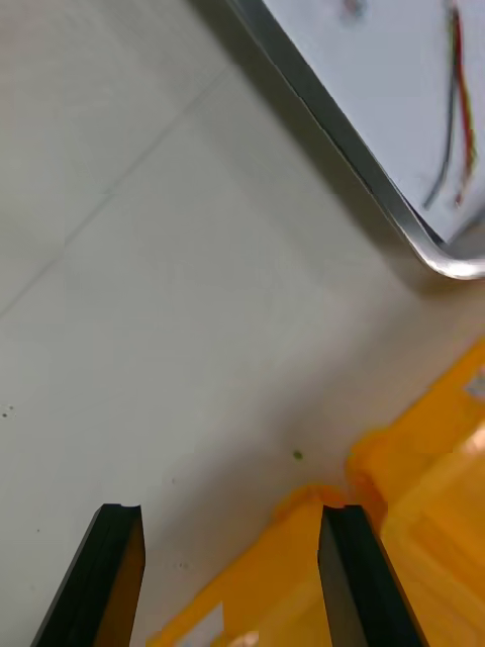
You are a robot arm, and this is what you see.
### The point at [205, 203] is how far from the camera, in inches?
Approx. 8.5 in

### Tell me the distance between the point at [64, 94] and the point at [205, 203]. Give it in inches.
Approx. 3.4 in

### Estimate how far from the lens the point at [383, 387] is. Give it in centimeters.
Approx. 25.9 cm

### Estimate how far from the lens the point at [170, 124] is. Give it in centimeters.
Approx. 20.4 cm

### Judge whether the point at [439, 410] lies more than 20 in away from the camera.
No

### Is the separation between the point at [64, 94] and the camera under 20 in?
Yes

